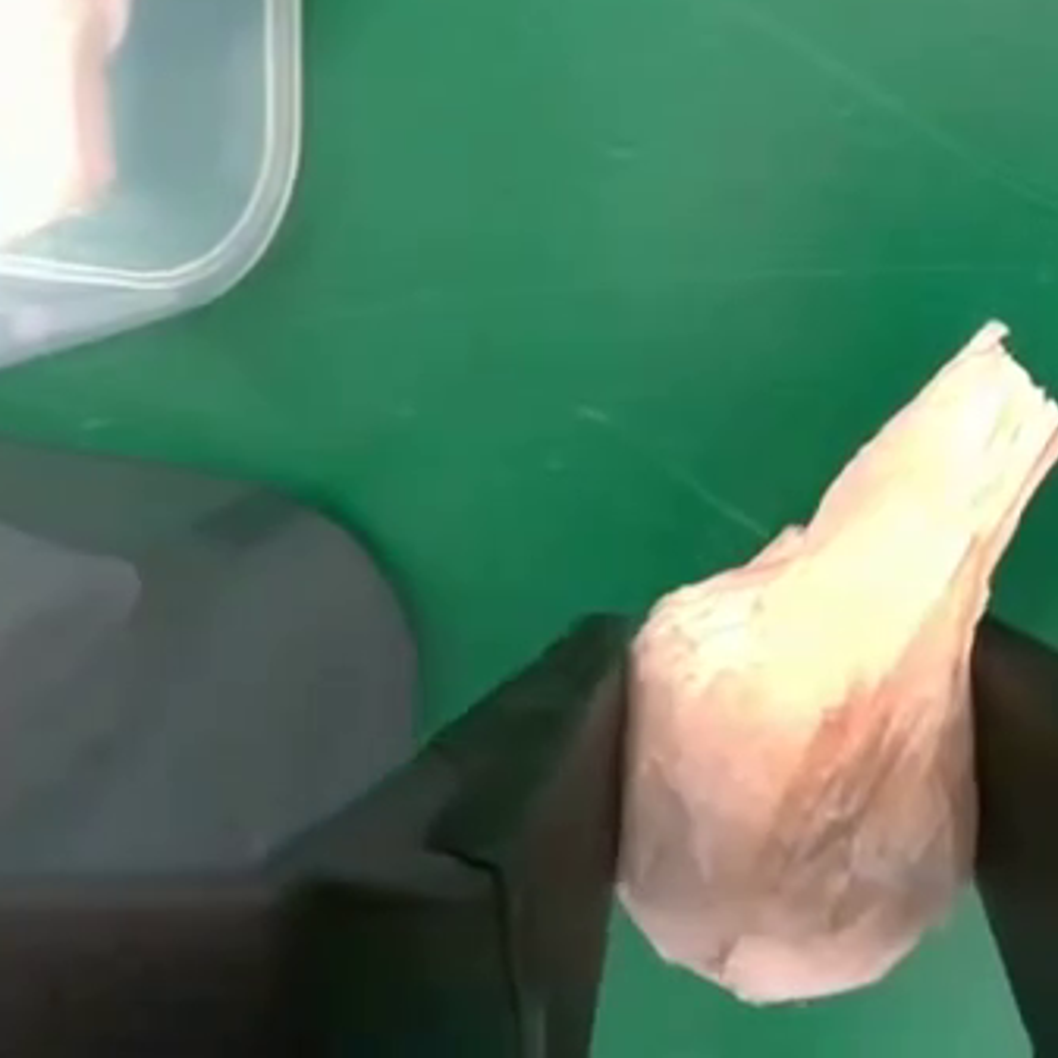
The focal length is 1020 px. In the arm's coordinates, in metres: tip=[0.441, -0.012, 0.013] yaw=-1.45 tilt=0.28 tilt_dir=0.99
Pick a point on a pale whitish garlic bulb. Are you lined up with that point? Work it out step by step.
Pale whitish garlic bulb: pixel (798, 839)
Where the gripper would land: (763, 666)
Gap right in the image ≈ 0.006 m
Gap up in the image ≈ -0.007 m
Image right, in the arm's axes = (cos(yaw), sin(yaw)) = (cos(-1.45), sin(-1.45)) = (0.121, -0.993)
Image up, in the arm's axes = (-sin(yaw), cos(yaw)) = (0.993, 0.121)
Move = gap right * image right + gap up * image up = 0.006 * (0.121, -0.993) + (-0.007) * (0.993, 0.121) = (-0.006, -0.007) m
Target = tip + move = (0.441, -0.012) + (-0.006, -0.007) = (0.435, -0.019) m
Length of the move = sqrt((-0.006)^2 + (-0.007)^2) = 0.009 m
Lined up (within 0.02 m)? 0.009 < 0.02, so yes
